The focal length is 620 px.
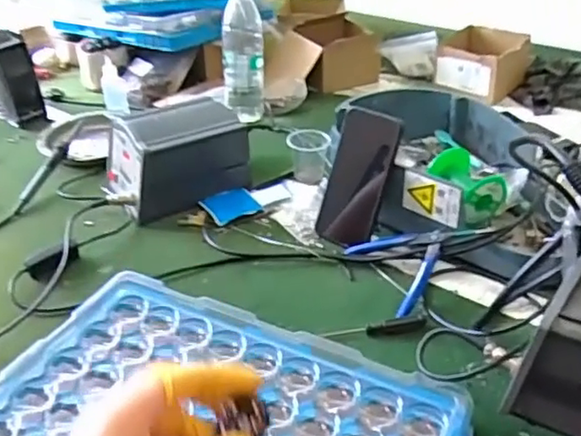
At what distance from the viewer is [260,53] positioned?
1.023 metres

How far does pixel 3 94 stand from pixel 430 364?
0.832m

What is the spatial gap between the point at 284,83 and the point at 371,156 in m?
0.448

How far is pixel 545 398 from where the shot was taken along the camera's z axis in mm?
443

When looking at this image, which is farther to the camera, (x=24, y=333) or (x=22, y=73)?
(x=22, y=73)

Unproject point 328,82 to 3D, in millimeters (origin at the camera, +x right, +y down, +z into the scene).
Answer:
(70, -246, 1128)

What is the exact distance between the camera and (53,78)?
125.2 cm

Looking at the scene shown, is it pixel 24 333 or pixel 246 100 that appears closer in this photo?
pixel 24 333

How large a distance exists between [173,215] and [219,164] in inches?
3.55

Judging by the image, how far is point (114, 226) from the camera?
79.6 centimetres

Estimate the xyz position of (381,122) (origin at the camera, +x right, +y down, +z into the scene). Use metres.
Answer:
(0.104, -0.109, 0.712)

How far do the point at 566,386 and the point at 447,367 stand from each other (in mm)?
174

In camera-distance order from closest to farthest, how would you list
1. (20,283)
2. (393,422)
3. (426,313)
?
(393,422), (426,313), (20,283)

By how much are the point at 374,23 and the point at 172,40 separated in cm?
70.2

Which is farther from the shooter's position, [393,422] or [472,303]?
[472,303]

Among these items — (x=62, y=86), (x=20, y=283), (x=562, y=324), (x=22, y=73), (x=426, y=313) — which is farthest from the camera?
(x=62, y=86)

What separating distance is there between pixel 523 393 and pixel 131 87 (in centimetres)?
88.8

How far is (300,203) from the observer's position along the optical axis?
2.687ft

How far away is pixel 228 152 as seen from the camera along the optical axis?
82.8cm

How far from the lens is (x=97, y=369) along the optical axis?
57.1cm

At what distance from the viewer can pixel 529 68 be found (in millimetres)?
1133

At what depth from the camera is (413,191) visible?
70.2 centimetres

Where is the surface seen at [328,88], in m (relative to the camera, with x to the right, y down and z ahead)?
(0.070, -0.236, 1.131)
